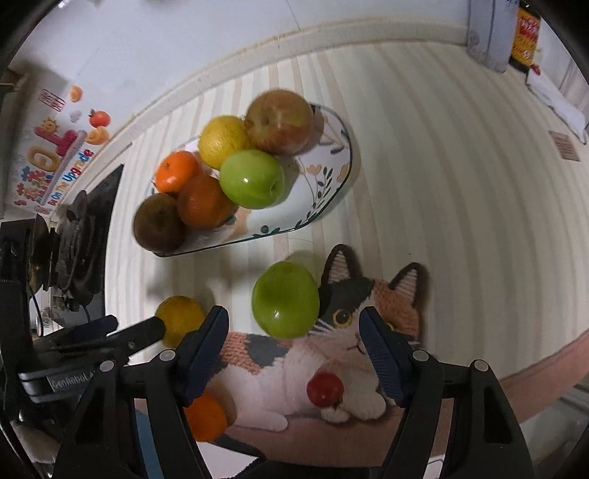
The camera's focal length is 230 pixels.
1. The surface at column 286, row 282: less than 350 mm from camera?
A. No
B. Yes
B. Yes
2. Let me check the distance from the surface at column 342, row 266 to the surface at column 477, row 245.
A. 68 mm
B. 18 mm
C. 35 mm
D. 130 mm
D. 130 mm
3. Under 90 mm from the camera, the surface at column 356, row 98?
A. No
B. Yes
A. No
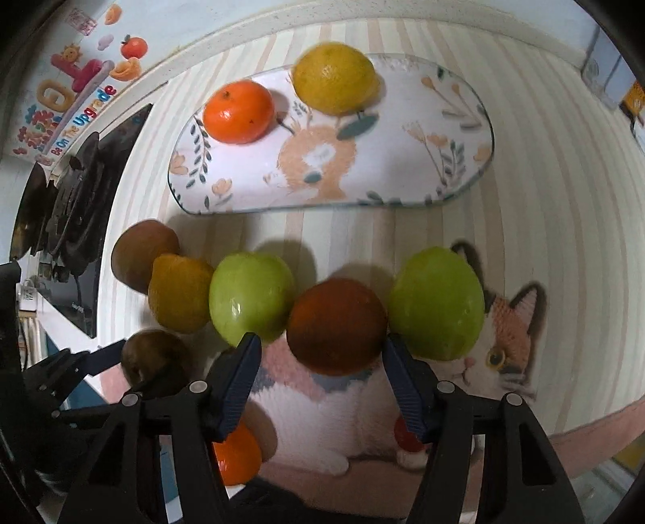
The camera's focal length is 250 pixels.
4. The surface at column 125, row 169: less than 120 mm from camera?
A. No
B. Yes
A. No
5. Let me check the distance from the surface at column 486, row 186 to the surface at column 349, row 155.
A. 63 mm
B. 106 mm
B. 106 mm
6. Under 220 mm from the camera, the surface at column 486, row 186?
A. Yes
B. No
A. Yes
